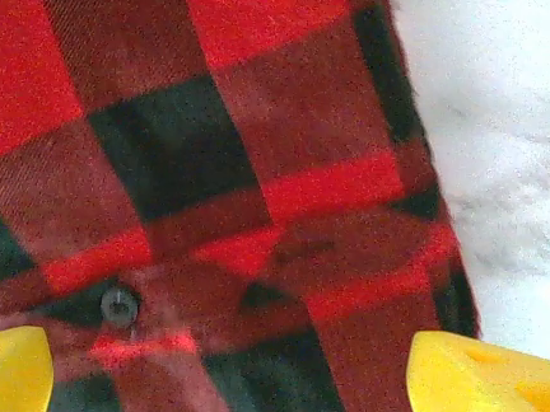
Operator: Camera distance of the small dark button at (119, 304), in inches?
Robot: The camera is 6.3 in from the small dark button at (119, 304).
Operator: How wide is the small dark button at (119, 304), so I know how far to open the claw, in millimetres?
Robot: Best guess: 13 mm.
